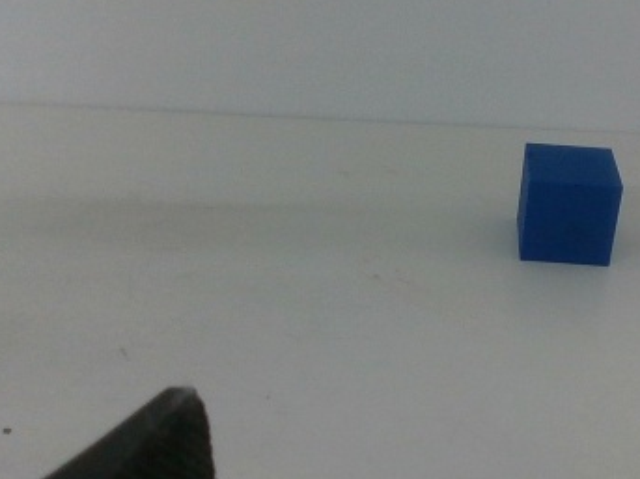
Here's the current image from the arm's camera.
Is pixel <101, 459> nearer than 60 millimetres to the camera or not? no
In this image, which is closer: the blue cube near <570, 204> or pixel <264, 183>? Looks like the blue cube near <570, 204>.
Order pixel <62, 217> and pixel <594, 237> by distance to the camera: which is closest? That would be pixel <594, 237>.
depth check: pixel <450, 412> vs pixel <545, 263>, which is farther It would be pixel <545, 263>.
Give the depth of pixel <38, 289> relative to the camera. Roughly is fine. I'd estimate 446 millimetres.
